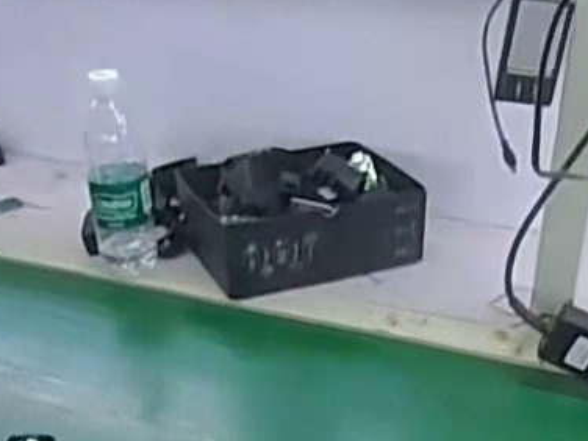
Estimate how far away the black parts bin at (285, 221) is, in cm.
101.1
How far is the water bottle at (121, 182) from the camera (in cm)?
94.6
